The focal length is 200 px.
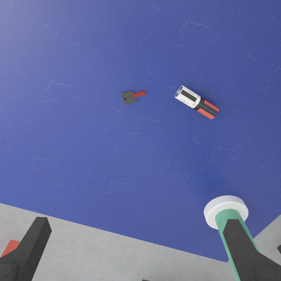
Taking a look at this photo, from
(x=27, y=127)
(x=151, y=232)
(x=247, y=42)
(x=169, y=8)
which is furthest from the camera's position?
(x=151, y=232)

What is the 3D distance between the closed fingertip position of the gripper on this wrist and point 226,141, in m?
0.304

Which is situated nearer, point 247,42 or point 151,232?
point 247,42

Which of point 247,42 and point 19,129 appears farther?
point 19,129

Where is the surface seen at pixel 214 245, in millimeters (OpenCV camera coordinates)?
(188, 266, 520)

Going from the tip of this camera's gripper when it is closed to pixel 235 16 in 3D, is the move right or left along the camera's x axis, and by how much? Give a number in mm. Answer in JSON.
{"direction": "right", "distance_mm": 127}

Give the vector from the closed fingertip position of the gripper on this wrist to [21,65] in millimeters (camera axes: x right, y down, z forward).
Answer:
(-173, -157, 190)

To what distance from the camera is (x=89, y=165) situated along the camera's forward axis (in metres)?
0.392

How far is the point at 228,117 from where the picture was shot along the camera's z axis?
0.343 metres

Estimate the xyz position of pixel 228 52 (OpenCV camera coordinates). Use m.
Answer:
(0.125, -0.126, 0.292)

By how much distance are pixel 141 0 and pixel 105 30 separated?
2.35 inches

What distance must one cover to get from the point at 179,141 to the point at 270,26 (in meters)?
0.210

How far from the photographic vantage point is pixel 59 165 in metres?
0.392

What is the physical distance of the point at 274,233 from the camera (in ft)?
6.061

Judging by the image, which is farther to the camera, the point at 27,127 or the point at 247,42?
the point at 27,127

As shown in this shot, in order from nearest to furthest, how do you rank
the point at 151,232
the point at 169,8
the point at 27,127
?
the point at 169,8, the point at 27,127, the point at 151,232

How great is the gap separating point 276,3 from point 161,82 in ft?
0.572

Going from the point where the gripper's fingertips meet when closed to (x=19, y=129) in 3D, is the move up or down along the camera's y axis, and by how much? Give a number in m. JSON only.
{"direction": "up", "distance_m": 0.065}

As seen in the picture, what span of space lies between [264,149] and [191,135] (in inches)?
5.50

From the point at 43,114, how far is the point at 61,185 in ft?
0.518

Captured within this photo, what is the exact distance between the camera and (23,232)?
71.96 inches

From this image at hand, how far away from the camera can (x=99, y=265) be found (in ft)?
6.868

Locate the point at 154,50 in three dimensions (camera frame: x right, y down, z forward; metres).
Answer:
(0.020, -0.128, 0.290)

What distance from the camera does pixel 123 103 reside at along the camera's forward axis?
330 mm

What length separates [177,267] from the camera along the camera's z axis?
2.122 metres

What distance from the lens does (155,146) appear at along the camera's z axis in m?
0.371

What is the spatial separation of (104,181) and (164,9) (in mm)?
310
